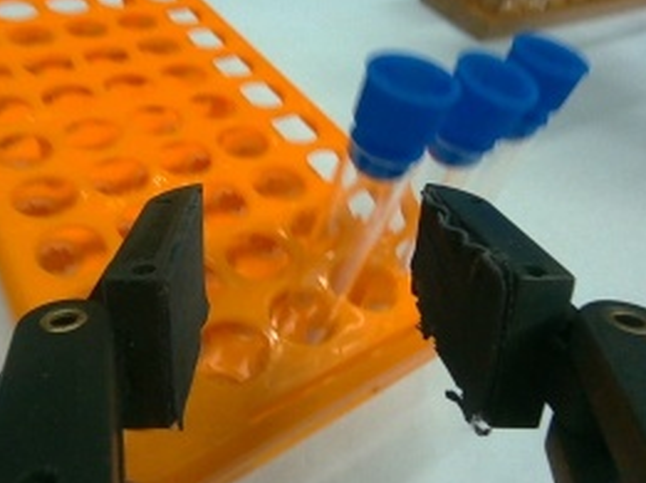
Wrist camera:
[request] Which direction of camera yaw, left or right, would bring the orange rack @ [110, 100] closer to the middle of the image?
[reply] Left
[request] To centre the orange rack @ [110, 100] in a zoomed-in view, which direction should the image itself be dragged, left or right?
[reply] Right
